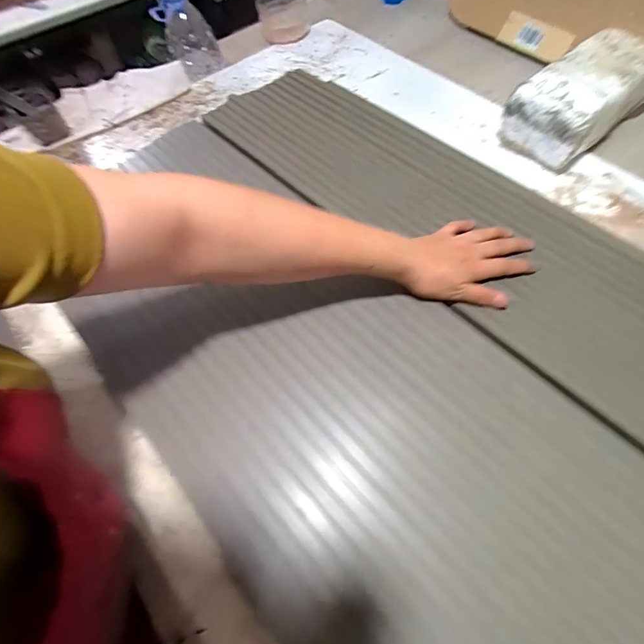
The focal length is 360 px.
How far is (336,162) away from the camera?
51.2cm

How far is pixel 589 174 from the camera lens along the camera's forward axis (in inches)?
21.46

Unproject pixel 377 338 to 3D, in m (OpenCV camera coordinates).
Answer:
(0.058, 0.016, 0.370)

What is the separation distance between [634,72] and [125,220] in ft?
2.181

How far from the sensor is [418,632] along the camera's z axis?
258mm

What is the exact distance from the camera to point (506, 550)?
0.279 m

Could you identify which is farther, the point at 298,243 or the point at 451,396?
the point at 451,396

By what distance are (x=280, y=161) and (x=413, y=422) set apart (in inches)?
16.08

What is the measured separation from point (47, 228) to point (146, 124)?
639mm

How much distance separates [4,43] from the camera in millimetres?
1213

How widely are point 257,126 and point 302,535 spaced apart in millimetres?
573

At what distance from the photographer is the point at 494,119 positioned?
1.991 ft

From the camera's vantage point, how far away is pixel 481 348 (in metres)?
0.353

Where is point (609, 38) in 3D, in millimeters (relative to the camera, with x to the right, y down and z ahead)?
(424, -420, 515)

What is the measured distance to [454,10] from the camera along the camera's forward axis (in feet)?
2.789

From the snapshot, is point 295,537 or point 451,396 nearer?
point 295,537

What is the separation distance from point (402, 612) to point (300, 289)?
11.75 inches

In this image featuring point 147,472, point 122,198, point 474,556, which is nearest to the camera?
point 122,198

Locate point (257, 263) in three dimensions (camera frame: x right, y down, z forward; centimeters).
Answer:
(-5.2, -4.8, 29.1)

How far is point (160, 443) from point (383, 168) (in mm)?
436

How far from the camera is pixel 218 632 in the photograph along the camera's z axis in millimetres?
313

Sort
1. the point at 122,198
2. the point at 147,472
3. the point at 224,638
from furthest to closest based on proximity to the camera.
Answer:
1. the point at 147,472
2. the point at 224,638
3. the point at 122,198

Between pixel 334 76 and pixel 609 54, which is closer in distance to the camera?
pixel 609 54
